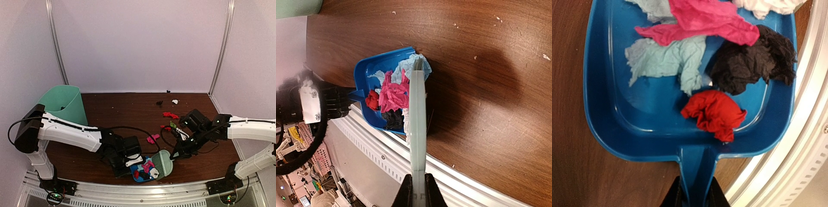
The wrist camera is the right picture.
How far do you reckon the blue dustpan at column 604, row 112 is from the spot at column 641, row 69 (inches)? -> Roughly 1.3 inches.
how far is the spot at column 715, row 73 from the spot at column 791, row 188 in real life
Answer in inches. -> ~6.9 inches
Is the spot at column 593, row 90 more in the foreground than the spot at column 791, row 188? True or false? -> true
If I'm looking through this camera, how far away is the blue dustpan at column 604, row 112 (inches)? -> The depth is 2.8 inches.
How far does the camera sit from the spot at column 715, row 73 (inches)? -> I'd estimate 3.0 inches.
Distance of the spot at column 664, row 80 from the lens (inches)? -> Maybe 3.2 inches.
